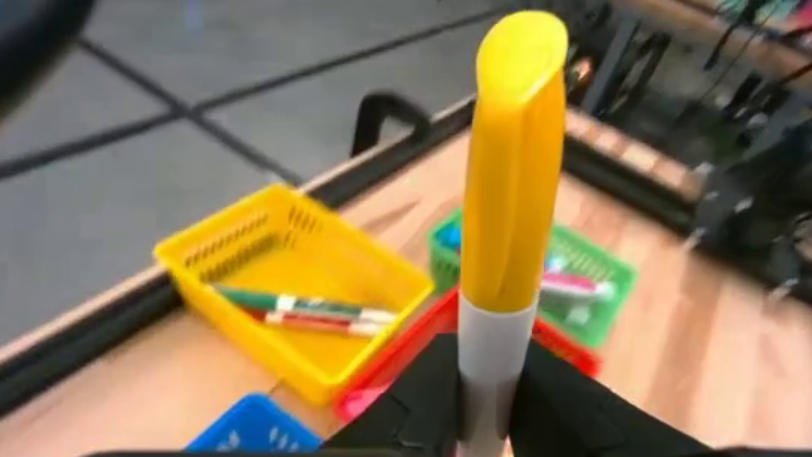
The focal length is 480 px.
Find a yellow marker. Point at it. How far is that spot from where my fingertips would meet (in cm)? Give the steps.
Where the fingertips would meet: at (484, 356), depth ≈ 11.0 cm
Yellow marker: at (514, 165), depth ≈ 6.0 cm
Ahead = object depth − fingertip depth = 6.0 − 11.0 = -5.0 cm
Right of the fingertips ≈ -0.1 cm
Down from the fingertips ≈ -3.2 cm
Straight-line distance = √(ahead² + right² + down²) = √((-5.0)² + (-0.1)² + (-3.2)²) = 5.9 cm
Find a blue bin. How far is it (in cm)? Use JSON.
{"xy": [255, 429], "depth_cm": 25.7}
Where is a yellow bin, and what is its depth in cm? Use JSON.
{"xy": [276, 246], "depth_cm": 39.6}
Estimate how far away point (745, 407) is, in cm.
41.1
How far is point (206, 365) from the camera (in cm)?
32.0
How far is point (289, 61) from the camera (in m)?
2.463
